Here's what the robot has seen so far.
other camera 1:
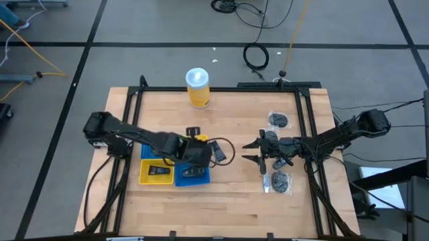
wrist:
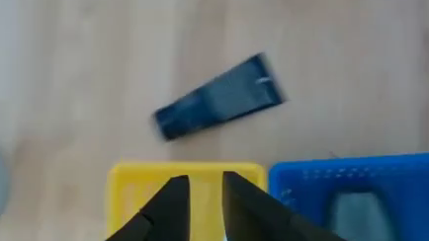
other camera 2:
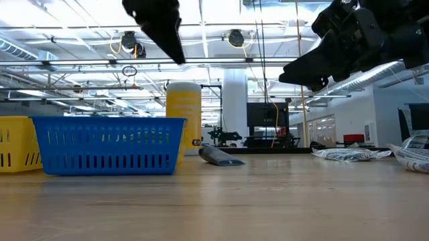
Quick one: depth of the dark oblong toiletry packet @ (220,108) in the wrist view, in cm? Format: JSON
{"result_cm": 25.5}

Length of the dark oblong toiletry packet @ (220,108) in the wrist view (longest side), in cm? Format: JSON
{"result_cm": 10.4}

